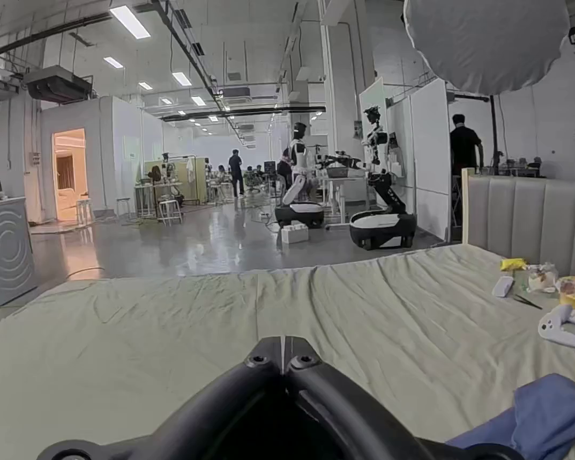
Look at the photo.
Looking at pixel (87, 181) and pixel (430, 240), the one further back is pixel (87, 181).
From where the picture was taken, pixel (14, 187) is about five hundred thirty-one centimetres away.
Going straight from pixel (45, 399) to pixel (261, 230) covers four hundred twenty-eight centimetres.
